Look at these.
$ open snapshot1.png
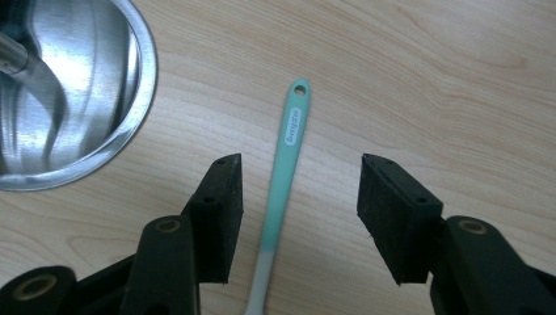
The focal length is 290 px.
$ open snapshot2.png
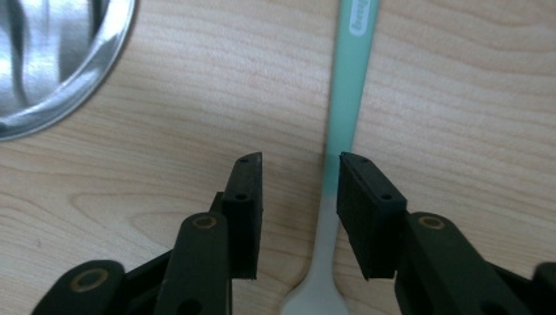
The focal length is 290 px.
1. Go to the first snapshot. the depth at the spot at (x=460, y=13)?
Approximately 7.9 inches.
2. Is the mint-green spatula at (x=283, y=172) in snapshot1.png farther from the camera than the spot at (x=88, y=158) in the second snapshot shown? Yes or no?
Yes.
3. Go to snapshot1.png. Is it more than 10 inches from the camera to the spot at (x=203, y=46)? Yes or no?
No.
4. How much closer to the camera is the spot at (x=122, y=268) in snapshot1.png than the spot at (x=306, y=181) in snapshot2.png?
2.4 inches.
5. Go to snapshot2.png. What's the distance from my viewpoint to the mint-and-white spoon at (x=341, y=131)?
Approximately 4.7 inches.
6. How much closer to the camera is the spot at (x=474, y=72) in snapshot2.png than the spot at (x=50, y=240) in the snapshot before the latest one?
1.8 inches.
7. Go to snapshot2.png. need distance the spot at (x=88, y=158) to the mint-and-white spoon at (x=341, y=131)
Approximately 4.4 inches.
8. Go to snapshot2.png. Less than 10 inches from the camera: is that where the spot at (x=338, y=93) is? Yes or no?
Yes.
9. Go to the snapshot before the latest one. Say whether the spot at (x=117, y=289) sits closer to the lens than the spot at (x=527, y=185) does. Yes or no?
Yes.
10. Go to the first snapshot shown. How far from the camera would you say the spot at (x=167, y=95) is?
Approximately 7.2 inches.
